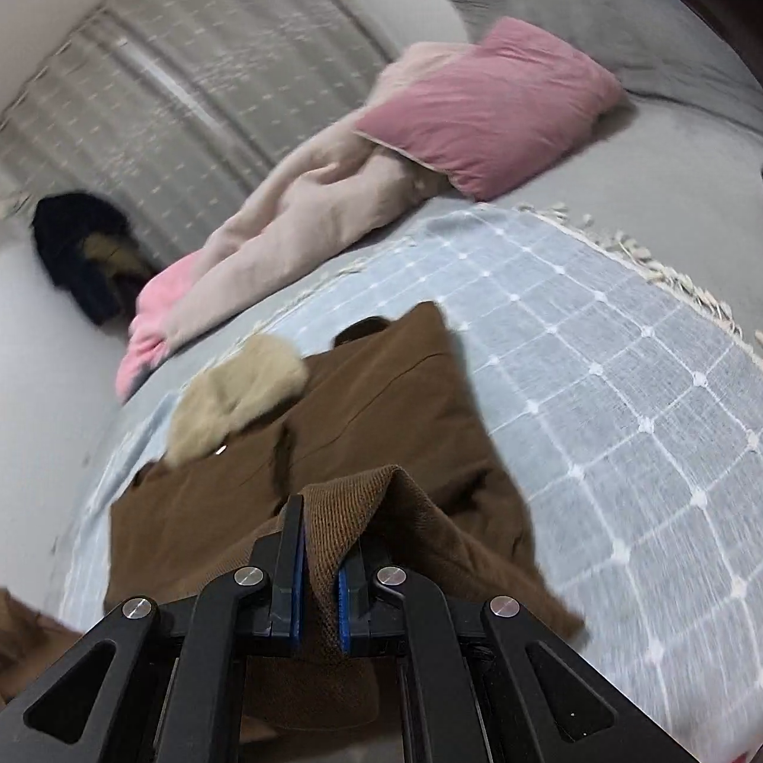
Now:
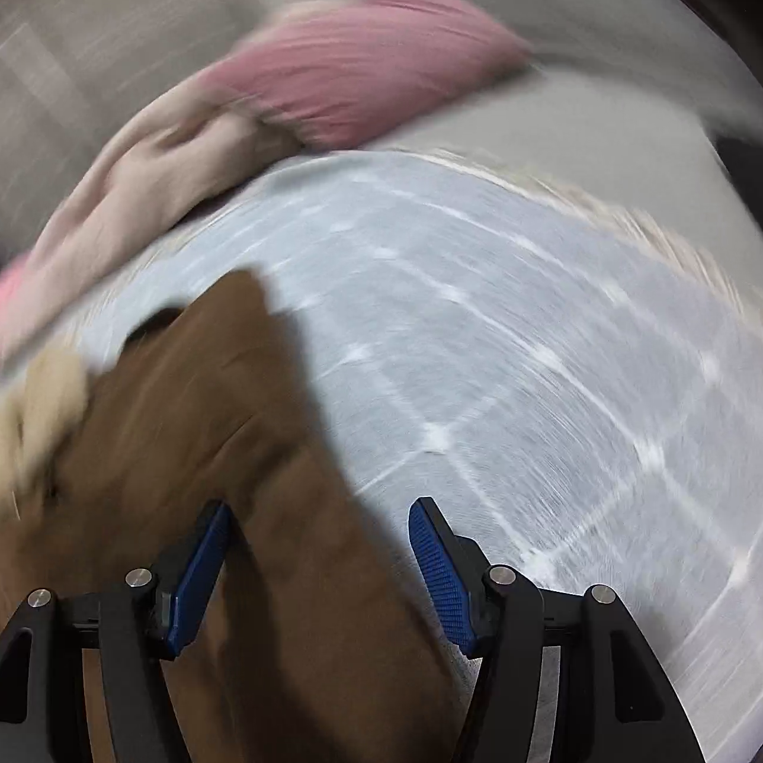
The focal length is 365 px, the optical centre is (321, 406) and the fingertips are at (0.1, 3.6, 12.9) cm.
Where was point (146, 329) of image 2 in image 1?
[353, 332]
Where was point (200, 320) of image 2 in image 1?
[406, 331]
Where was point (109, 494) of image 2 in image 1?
[338, 442]
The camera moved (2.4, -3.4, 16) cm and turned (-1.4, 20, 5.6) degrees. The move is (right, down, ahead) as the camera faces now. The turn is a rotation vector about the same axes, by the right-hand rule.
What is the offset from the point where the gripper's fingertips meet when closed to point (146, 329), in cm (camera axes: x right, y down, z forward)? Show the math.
Match in image 1: (353, 332)
Lens distortion: too large to triangulate
Depth ≈ 29.9 cm
Right of the camera ≈ -15.9 cm
Down from the camera ≈ -7.1 cm
Offset = (right, down, depth) - fingertips = (-15.9, -7.1, 29.9) - (0.1, 3.6, 12.9) = (-16.0, -10.7, 17.0) cm
Between the fingers? no
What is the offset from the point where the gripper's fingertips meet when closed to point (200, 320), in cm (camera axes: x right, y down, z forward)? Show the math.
Match in image 1: (406, 331)
Lens distortion: too large to triangulate
Depth ≈ 22.6 cm
Right of the camera ≈ -8.0 cm
Down from the camera ≈ -5.7 cm
Offset = (right, down, depth) - fingertips = (-8.0, -5.7, 22.6) - (0.1, 3.6, 12.9) = (-8.1, -9.3, 9.7) cm
Between the fingers? no
